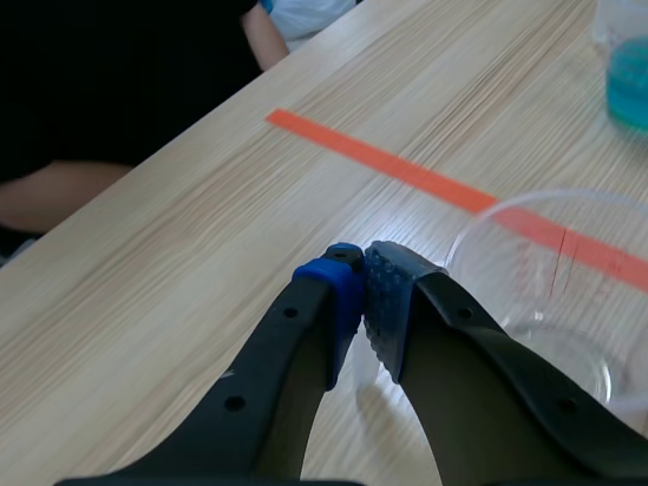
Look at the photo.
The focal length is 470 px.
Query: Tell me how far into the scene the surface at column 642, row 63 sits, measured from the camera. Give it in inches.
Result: 11.4 inches.
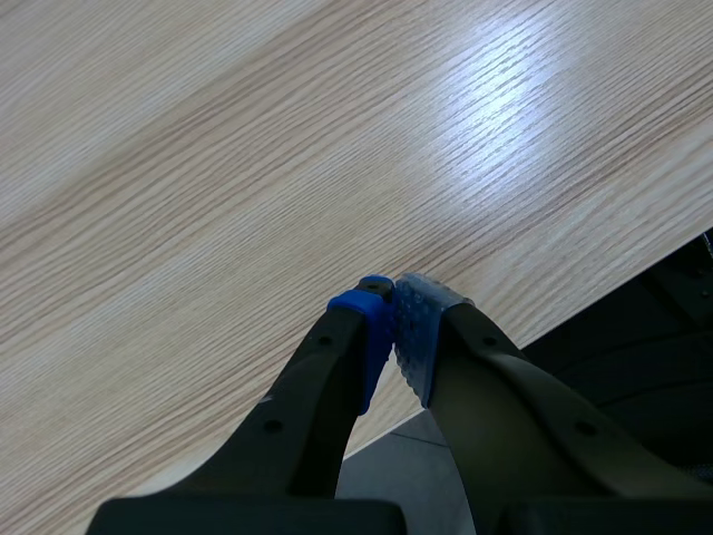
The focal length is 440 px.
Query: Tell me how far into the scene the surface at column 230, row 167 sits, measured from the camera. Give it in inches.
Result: 8.4 inches.
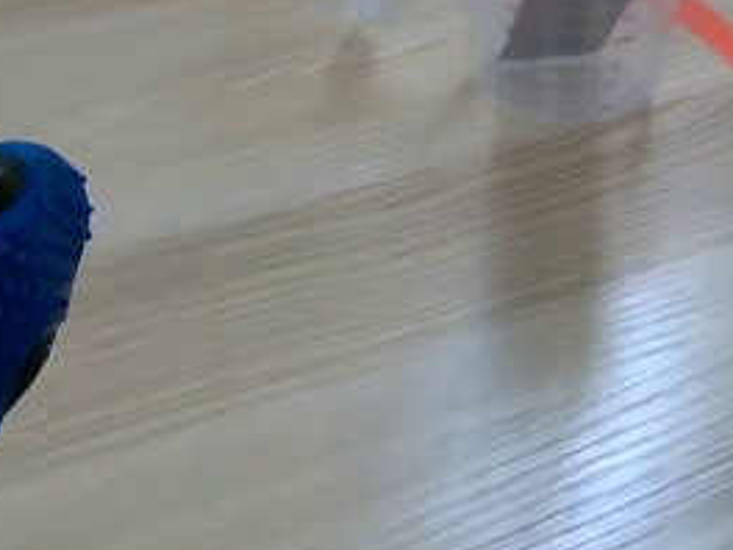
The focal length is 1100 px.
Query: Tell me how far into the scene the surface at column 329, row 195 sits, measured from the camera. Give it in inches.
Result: 15.4 inches.
